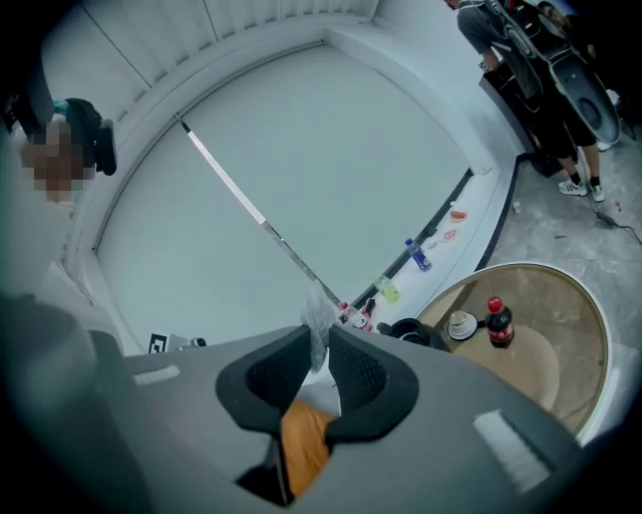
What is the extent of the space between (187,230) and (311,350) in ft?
3.759

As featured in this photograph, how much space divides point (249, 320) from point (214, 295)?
0.277m

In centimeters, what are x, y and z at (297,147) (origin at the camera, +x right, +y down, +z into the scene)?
(-15.4, -66.2, 85.2)

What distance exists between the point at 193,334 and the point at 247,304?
54.7cm

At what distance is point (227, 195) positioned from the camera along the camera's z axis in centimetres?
82.5

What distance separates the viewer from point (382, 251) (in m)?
0.896

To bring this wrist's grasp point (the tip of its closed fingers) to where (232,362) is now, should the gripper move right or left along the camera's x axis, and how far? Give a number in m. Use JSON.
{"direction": "left", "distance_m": 0.034}

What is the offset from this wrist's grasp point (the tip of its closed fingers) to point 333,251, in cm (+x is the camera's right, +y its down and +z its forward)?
(7.6, -5.0, 76.8)

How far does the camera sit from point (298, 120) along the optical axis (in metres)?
0.851

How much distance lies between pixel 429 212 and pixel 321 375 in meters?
1.237

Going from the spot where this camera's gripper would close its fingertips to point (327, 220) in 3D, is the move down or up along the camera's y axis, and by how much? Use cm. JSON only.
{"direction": "up", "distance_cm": 23.1}

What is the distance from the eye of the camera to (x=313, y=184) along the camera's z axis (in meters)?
0.862

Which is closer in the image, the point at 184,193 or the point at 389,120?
the point at 184,193

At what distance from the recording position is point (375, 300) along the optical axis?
0.912 metres

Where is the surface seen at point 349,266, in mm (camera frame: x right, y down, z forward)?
(165, 92, 882)

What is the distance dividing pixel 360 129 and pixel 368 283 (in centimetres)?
105.8

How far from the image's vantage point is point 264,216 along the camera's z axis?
0.844 metres

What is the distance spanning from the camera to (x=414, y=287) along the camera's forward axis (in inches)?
29.33

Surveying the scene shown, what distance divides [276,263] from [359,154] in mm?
872

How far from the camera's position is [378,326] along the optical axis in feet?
1.224

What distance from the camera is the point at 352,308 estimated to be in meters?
0.700

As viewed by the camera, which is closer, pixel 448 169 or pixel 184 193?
pixel 184 193

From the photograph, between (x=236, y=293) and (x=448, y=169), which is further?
(x=448, y=169)

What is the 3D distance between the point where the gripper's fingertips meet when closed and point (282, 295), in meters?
0.811

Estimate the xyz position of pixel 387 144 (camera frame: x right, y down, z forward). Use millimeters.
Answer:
(469, -759, 898)
